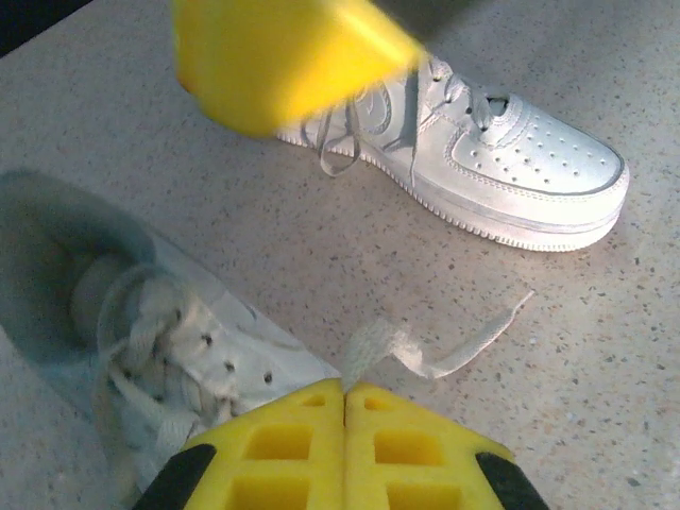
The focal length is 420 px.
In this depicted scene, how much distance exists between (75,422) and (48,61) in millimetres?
385

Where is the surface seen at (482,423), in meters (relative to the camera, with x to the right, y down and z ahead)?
(0.074, 0.087, 0.212)

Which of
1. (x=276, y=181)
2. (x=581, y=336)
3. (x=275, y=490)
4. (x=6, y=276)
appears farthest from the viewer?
(x=276, y=181)

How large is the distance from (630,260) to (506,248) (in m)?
0.07

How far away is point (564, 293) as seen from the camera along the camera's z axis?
9.53 inches

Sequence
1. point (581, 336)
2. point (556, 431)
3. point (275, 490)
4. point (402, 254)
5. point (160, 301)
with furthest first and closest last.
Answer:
point (402, 254), point (581, 336), point (556, 431), point (160, 301), point (275, 490)

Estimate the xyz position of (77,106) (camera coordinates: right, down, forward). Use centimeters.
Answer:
(-24.5, -13.7, 38.1)

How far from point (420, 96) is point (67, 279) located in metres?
0.21

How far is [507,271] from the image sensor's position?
9.98 inches

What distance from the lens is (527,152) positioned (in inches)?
8.73

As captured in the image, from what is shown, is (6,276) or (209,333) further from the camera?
(6,276)

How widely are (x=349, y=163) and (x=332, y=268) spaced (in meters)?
0.09

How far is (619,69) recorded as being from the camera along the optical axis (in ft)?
1.09

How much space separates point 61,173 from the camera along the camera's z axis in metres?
0.34

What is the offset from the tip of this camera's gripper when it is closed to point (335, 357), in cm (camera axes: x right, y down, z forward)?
(-0.4, 2.5, 14.4)

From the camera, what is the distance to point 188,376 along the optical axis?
0.14 metres

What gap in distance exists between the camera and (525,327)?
0.23 metres

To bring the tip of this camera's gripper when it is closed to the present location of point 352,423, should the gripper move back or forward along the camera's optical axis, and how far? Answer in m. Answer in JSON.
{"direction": "back", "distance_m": 0.022}

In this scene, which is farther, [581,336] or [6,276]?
[581,336]

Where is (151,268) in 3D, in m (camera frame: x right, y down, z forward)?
(-0.071, 0.005, 0.154)

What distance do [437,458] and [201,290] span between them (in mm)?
114

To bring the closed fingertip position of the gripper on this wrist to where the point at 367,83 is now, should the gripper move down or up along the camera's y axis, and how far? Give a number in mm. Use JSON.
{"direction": "up", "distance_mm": 63}

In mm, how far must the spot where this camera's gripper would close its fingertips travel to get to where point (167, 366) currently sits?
74

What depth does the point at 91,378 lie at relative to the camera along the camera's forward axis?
144mm

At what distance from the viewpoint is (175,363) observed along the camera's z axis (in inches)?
5.39

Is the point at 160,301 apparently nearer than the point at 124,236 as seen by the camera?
Yes

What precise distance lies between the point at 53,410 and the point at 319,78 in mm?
264
